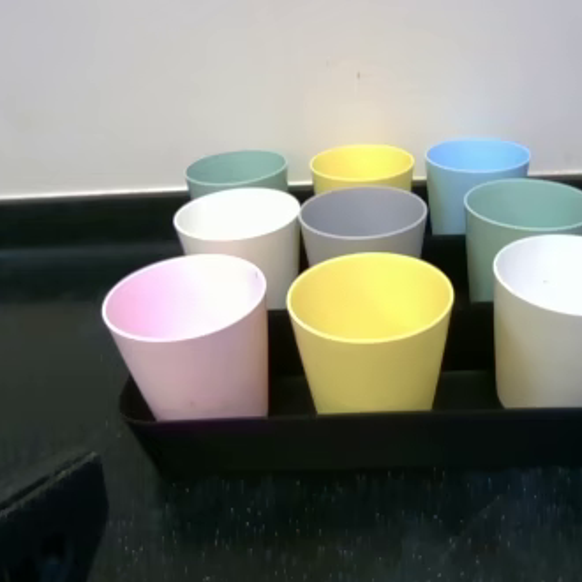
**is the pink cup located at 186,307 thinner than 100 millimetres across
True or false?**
True.

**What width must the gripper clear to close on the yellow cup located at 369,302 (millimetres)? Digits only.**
65

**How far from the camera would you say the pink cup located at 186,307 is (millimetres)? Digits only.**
290

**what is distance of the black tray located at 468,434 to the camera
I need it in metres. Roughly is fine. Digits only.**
0.26

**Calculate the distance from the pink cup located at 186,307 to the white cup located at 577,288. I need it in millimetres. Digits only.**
198

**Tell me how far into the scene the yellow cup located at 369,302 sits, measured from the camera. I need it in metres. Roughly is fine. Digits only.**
0.29

